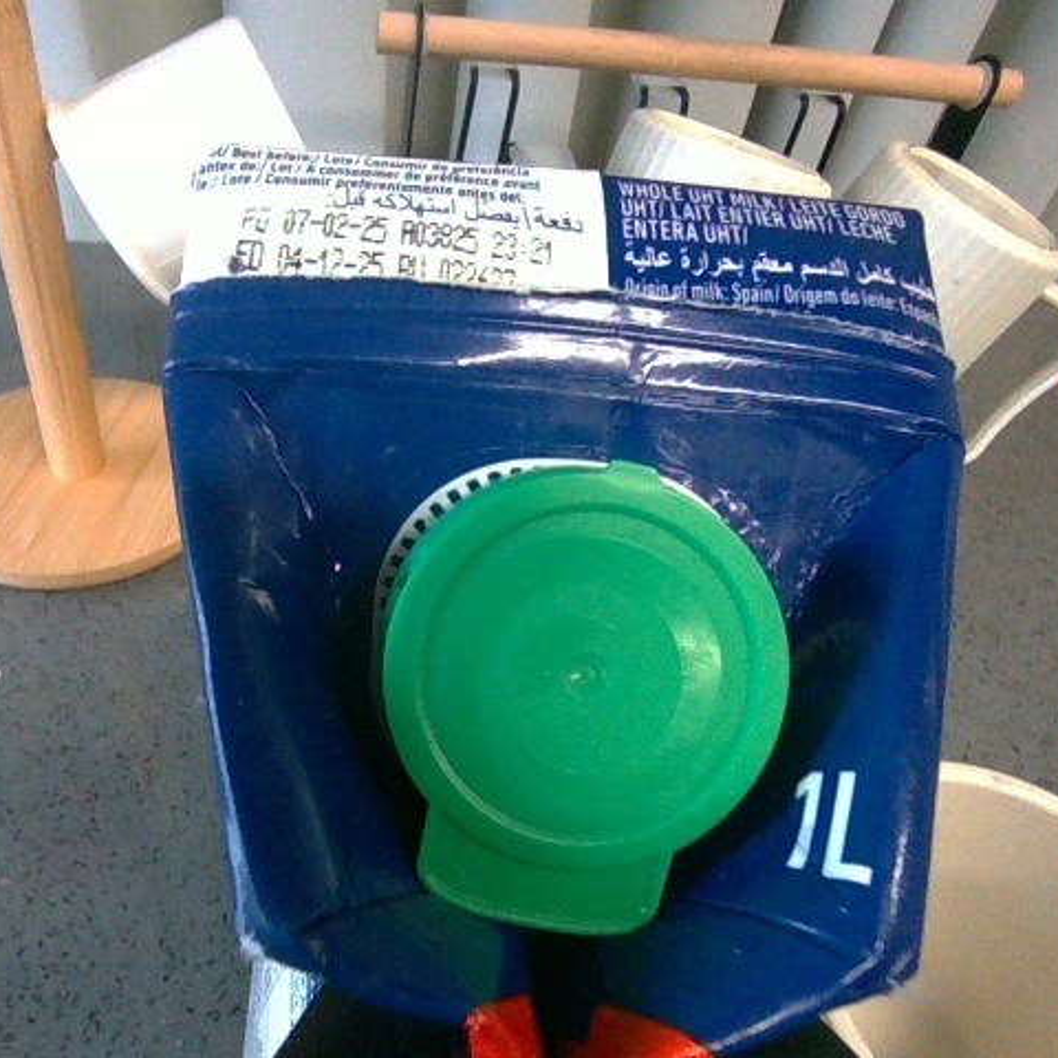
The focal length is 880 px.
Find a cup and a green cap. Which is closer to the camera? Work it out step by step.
Cup: at (997, 258), depth: about 28.6 cm
Green cap: at (585, 651), depth: about 6.6 cm
Comparison: 6.6 < 28.6
Closer to the camera: green cap
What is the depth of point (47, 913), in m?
0.241
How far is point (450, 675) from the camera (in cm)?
6.6
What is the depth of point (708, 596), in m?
0.066
